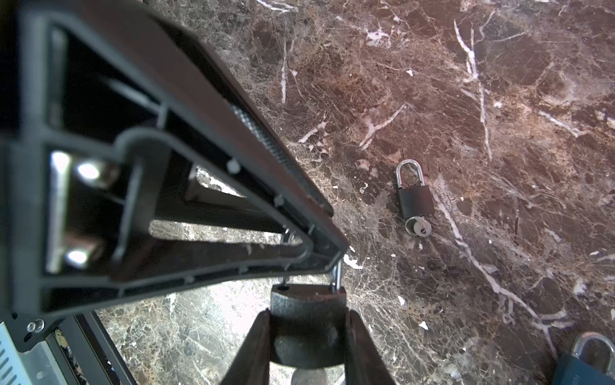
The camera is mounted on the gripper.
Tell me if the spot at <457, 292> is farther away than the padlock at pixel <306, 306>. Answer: Yes
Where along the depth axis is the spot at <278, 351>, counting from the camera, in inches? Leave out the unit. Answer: 2.6
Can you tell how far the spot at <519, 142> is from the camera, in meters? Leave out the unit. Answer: 0.230
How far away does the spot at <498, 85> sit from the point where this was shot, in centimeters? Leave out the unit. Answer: 24.4
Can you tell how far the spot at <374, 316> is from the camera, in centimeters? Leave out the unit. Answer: 21.5
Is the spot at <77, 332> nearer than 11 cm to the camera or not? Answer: No
